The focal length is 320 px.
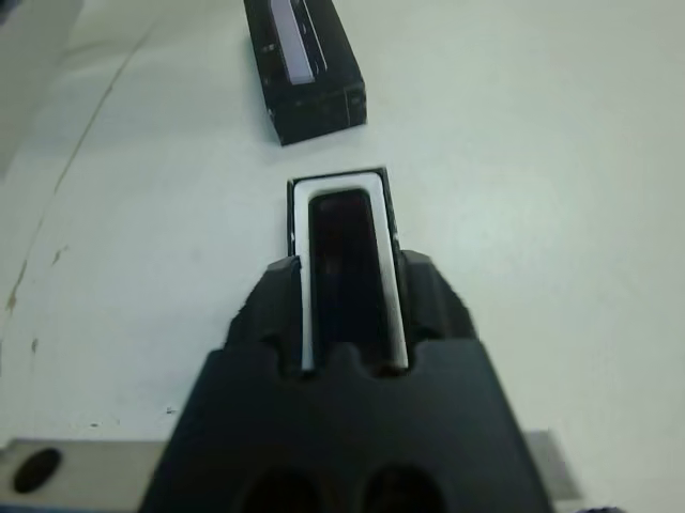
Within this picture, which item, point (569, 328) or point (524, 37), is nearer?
point (569, 328)

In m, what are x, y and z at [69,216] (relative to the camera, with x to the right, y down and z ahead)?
(-0.165, -0.034, 0.181)

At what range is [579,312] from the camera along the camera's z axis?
141mm

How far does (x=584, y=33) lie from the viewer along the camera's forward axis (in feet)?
0.662

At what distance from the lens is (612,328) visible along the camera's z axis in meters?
0.137

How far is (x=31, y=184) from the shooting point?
192 millimetres

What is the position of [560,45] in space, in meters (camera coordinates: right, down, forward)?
(0.132, -0.147, 0.199)

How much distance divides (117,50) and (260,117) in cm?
14.1

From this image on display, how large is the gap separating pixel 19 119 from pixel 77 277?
0.493 ft

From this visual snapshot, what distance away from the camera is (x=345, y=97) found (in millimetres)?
169

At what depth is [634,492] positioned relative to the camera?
0.115m

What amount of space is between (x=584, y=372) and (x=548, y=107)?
14.7 centimetres

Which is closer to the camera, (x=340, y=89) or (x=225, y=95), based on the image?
(x=340, y=89)

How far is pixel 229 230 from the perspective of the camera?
170 mm

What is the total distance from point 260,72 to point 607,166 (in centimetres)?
19.3

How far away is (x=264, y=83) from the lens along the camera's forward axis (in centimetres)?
17.1

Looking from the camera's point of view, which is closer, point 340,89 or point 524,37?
point 340,89
